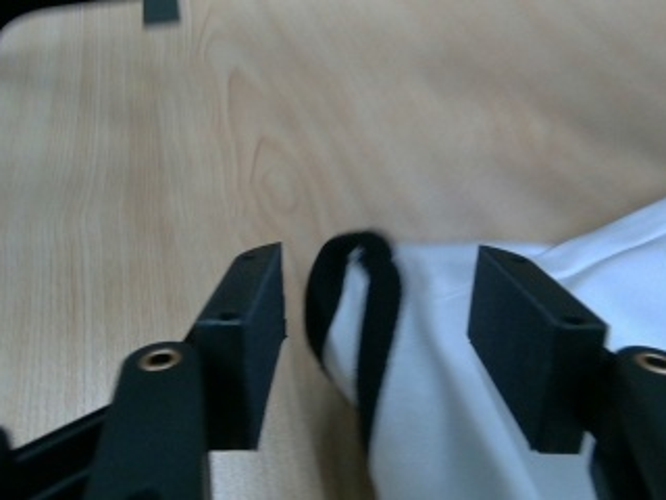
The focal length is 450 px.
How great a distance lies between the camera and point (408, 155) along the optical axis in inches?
7.70

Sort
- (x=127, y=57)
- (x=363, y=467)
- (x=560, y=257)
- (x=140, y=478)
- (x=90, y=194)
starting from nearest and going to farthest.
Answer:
(x=140, y=478)
(x=363, y=467)
(x=560, y=257)
(x=90, y=194)
(x=127, y=57)

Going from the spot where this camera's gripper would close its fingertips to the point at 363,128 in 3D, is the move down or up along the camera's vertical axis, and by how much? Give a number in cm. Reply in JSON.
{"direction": "up", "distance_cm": 6.2}

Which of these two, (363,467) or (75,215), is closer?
(363,467)

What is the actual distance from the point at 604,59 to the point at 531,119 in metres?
0.07

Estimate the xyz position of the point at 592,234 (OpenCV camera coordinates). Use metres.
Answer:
(0.095, -0.006, 0.164)

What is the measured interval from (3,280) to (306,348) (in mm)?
113

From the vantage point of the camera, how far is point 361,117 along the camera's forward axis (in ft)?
0.69

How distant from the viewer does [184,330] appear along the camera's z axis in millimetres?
146

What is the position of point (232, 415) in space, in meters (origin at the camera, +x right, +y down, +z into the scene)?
(-0.016, 0.026, 0.072)

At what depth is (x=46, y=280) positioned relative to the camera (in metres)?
0.16

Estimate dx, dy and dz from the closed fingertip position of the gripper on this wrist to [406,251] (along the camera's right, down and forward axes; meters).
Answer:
(0.017, -0.006, 0.052)

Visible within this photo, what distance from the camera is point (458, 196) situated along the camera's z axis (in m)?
0.18

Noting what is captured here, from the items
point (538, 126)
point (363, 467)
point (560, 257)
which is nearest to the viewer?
point (363, 467)

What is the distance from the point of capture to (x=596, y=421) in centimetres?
6.9

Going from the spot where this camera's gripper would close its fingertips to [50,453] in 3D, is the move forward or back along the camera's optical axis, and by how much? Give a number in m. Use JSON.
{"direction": "back", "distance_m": 0.052}

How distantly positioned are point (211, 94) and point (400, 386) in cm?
17.0

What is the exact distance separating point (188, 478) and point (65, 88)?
0.784 ft

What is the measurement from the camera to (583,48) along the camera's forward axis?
247 millimetres

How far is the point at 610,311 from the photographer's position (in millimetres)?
145

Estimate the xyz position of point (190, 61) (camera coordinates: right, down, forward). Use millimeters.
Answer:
(-76, -100, 240)

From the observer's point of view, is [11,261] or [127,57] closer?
[11,261]

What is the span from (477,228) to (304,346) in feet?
0.27

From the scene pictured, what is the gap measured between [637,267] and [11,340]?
8.26 inches

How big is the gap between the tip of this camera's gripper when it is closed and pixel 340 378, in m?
0.03

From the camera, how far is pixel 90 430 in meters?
0.06

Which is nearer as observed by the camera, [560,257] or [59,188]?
[560,257]
